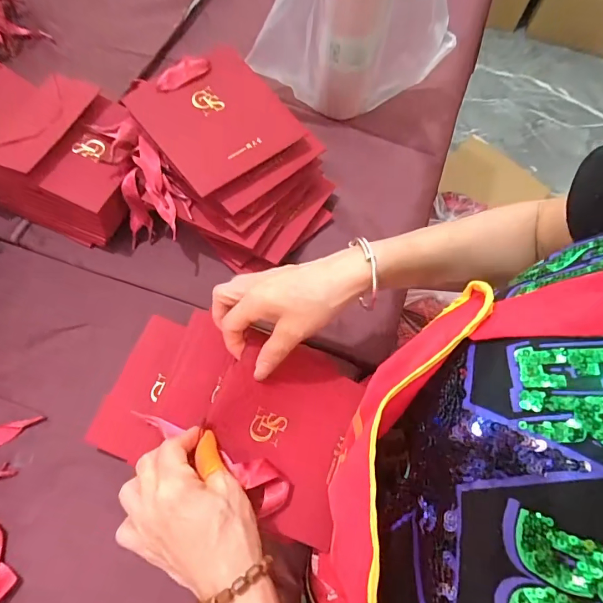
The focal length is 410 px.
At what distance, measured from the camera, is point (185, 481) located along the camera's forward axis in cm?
26.6

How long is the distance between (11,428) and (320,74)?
54.9 cm

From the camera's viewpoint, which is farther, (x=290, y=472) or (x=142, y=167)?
(x=142, y=167)

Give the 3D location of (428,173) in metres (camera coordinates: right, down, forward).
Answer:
(0.177, -0.178, 0.571)

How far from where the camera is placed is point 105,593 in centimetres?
37.0

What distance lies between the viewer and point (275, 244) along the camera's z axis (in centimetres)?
47.7

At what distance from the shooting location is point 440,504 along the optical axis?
0.558 feet

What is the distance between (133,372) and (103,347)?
61mm

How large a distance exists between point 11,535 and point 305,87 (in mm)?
614

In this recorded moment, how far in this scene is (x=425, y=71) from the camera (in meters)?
0.551

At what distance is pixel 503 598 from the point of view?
0.454 ft

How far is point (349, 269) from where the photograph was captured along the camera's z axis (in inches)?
12.38

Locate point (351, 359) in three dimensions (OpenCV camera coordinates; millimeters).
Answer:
(56, 65, 458)

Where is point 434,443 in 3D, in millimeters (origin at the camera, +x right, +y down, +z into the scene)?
(62, 66, 190)

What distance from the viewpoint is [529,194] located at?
225.5cm

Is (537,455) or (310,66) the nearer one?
(537,455)

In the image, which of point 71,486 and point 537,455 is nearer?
point 537,455

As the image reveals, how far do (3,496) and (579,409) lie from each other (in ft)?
1.567

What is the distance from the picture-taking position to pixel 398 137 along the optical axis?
580 mm

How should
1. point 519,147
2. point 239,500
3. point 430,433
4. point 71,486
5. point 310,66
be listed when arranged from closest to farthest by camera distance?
point 430,433 < point 239,500 < point 71,486 < point 310,66 < point 519,147

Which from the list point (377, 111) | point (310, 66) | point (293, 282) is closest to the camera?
point (293, 282)

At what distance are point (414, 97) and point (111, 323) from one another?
1.694 feet

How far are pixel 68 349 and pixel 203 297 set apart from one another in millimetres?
157
